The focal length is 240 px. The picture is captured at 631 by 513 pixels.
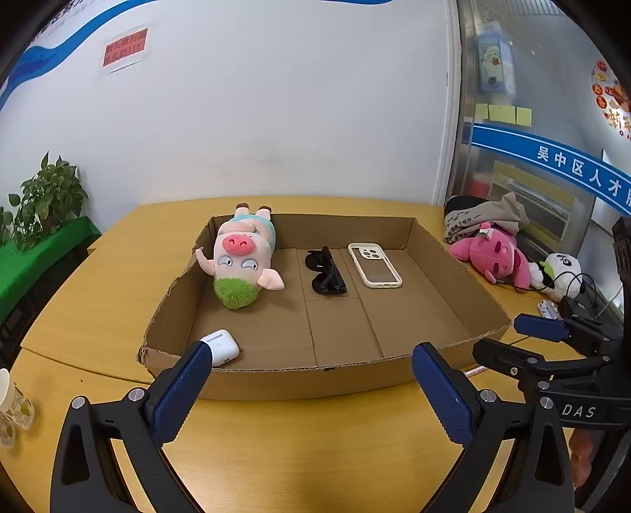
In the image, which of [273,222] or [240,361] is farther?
[273,222]

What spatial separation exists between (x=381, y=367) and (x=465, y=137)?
111.5 cm

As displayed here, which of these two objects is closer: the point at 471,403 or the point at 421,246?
the point at 471,403

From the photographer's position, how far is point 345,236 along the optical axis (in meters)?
0.516

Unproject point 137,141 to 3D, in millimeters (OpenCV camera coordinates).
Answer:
(-695, -520, 675)

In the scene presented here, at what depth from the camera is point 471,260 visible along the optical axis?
51.2 centimetres

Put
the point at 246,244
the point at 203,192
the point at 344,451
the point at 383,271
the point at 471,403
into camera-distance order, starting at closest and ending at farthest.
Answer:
the point at 471,403, the point at 344,451, the point at 246,244, the point at 383,271, the point at 203,192

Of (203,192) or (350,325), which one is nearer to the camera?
(350,325)

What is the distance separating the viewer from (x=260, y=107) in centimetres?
71.3

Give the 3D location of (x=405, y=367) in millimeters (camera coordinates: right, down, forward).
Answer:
(95, 96, 219)

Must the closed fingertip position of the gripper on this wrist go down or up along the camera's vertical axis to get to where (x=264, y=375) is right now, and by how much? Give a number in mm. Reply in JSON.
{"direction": "down", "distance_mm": 50}

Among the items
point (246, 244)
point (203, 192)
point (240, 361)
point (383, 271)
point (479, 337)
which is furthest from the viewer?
point (203, 192)

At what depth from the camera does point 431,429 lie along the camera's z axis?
0.205m

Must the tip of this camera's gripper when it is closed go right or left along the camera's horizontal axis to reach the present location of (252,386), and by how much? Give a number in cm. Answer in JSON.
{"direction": "left", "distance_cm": 5.4}

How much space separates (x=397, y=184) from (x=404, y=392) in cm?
90.8

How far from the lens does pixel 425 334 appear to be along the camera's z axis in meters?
0.328

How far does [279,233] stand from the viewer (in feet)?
1.614

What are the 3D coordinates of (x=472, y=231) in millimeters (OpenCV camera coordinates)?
(459, -117, 575)

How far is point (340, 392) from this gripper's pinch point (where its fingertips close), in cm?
14.4

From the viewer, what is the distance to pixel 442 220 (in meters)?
0.820

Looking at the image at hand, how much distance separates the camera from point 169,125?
67.8 centimetres

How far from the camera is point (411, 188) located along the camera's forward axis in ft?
3.169

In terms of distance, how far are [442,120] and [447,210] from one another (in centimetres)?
43.0

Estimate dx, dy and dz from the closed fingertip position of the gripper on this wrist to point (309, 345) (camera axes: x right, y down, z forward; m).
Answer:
(-0.003, 0.059, 0.172)

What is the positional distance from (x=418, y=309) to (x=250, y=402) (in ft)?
0.965

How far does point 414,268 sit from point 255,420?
0.423 meters

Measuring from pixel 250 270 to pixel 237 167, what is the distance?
0.662 metres
